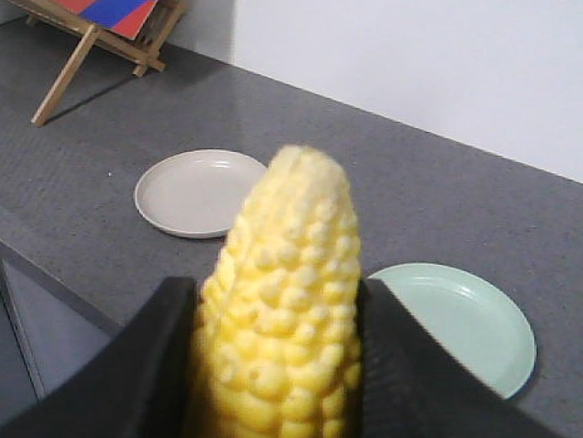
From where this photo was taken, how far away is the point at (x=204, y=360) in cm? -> 8.7 cm
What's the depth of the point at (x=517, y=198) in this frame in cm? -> 90.0 cm
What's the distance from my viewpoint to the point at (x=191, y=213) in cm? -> 87.0 cm
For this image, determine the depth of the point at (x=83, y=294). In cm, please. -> 76.3 cm
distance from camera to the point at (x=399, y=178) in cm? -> 94.3 cm
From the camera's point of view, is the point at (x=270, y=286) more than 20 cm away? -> nope
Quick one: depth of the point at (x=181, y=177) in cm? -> 93.5 cm
